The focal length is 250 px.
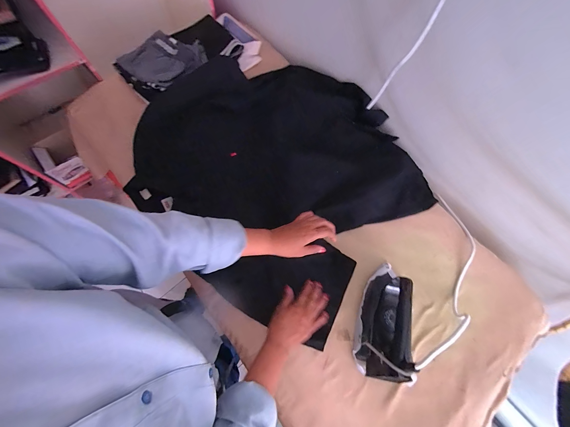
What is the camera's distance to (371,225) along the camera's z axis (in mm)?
610

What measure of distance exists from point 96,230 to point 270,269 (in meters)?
0.38

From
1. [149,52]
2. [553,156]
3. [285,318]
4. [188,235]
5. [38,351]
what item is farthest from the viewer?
[149,52]

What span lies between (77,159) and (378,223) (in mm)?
1037

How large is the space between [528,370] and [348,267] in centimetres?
141.8

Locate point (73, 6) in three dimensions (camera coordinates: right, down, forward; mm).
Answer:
(-768, -750, 907)

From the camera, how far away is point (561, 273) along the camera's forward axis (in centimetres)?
57.8

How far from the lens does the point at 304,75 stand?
0.75 meters

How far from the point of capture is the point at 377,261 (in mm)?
591

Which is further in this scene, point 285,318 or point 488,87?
point 488,87

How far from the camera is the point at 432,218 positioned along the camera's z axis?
0.62m

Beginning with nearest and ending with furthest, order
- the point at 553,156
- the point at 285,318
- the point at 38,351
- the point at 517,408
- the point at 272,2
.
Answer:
1. the point at 38,351
2. the point at 285,318
3. the point at 553,156
4. the point at 272,2
5. the point at 517,408

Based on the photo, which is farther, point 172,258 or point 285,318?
point 285,318

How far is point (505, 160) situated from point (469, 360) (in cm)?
46.5

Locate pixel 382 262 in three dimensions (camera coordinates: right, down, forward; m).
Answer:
(0.230, 0.116, 0.589)

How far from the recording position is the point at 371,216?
60.0 cm

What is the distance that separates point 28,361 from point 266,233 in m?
0.35

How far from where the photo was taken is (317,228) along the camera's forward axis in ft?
1.64

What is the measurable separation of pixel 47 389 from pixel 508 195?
840mm

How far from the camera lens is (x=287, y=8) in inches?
38.11

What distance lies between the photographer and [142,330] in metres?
0.28

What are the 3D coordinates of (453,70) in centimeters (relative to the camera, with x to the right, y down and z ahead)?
(38.6, -32.8, 57.1)

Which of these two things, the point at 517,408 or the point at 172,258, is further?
the point at 517,408
